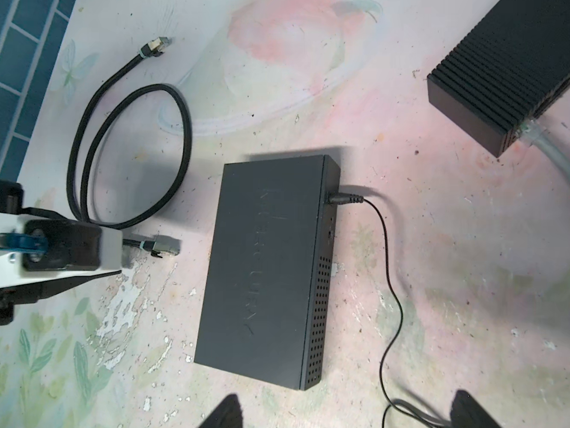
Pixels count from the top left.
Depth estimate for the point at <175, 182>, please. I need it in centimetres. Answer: 34.3 centimetres
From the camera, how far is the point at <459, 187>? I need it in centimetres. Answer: 18.6 centimetres
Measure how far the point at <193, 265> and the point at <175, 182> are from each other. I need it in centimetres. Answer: 9.0 centimetres
